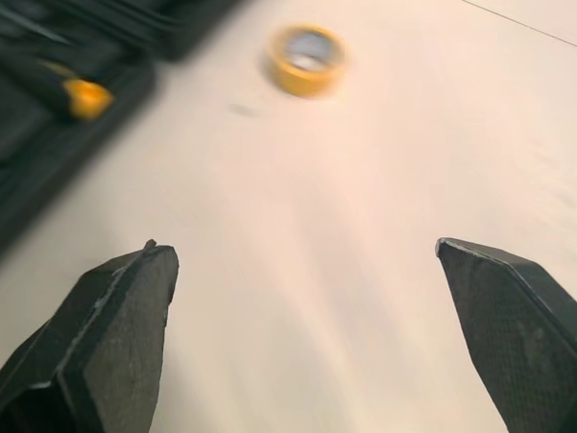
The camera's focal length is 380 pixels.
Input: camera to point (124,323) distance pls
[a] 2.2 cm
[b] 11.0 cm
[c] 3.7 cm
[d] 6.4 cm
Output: [d]
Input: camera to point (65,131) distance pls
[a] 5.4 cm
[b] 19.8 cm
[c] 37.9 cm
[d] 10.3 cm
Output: [b]
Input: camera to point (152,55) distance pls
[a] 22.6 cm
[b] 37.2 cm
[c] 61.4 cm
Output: [a]
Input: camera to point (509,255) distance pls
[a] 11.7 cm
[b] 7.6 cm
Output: [b]
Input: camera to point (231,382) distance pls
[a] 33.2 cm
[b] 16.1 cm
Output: [b]
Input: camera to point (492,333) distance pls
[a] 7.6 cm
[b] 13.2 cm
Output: [a]
